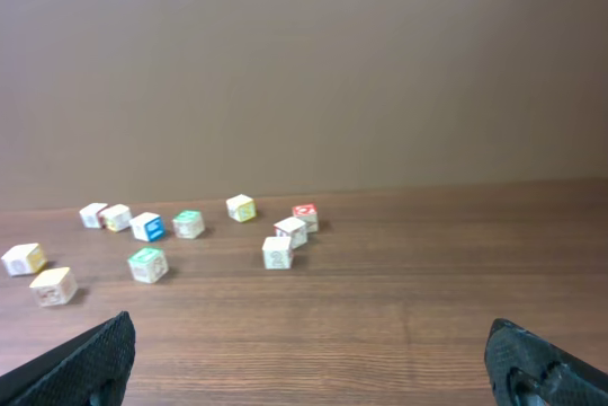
How broad is the oval-marked cube at <148, 265>? Answer in centimeters.

4 centimeters.

Depth estimate for the oval-marked cube at <148, 265>, please. Answer in centimeters.

43 centimeters.

